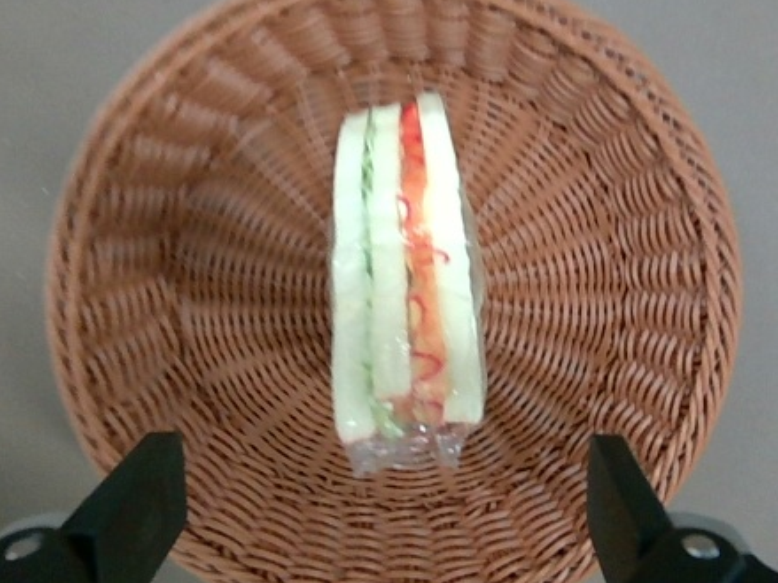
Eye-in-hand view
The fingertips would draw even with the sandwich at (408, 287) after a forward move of 0.077 m.
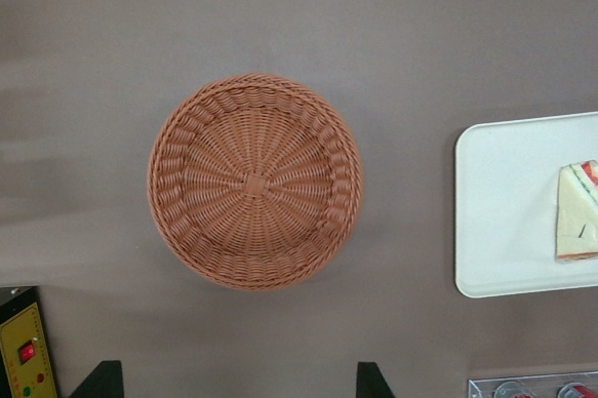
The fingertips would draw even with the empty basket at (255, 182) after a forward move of 0.432 m.
